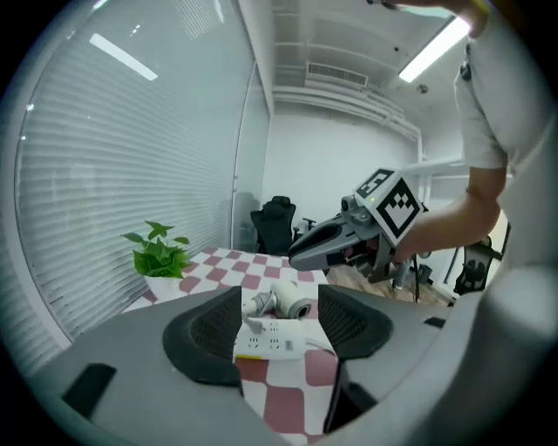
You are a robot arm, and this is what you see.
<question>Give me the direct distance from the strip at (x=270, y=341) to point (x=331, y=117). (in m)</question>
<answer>~2.969 metres</answer>
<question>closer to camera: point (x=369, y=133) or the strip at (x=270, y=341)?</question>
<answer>The strip at (x=270, y=341)</answer>
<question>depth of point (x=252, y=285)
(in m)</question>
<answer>~0.431 metres</answer>
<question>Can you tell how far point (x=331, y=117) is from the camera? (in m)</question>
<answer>~1.949 metres</answer>
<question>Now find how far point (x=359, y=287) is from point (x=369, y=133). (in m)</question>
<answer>~2.755 metres</answer>
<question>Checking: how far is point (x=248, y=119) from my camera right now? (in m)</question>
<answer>~1.024 metres</answer>
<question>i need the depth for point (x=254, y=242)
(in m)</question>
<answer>~2.005 metres</answer>
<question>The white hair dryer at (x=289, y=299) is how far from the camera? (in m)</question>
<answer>~0.304 metres</answer>
